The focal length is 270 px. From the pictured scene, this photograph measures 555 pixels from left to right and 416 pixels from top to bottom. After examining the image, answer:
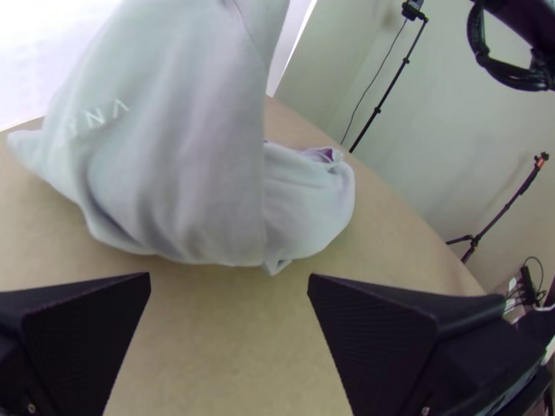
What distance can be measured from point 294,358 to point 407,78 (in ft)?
5.765

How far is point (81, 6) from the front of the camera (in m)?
0.197

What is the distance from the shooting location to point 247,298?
0.703 feet

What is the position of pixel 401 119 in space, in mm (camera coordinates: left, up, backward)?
(-841, 570, -1556)

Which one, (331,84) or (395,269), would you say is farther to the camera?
(331,84)

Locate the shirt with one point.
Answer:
[169, 155]

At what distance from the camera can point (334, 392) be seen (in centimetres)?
18.4

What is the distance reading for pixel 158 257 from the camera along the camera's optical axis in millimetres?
201

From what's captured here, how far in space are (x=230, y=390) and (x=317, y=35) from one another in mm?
1019

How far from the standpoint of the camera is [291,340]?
20.4cm

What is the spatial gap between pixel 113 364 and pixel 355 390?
3.15 inches

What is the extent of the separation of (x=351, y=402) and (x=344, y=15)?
3.933 feet

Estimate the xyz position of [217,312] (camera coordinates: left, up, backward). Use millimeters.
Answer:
(44, -82, -193)

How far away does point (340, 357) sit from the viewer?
0.272 ft

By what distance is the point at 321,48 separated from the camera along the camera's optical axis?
35.70 inches

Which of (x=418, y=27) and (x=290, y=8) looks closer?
(x=290, y=8)

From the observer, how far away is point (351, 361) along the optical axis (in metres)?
0.075

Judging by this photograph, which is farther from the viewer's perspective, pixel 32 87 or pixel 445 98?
pixel 445 98
